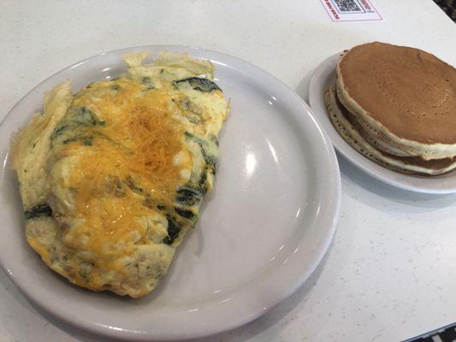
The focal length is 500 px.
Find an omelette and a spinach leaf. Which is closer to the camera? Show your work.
Omelette: at (120, 170), depth ≈ 37.0 cm
Spinach leaf: at (199, 84), depth ≈ 45.6 cm
Compare the depths: 37.0 < 45.6
Closer: omelette
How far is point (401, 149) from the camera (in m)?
0.459
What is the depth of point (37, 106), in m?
0.447
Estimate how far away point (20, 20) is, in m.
0.594
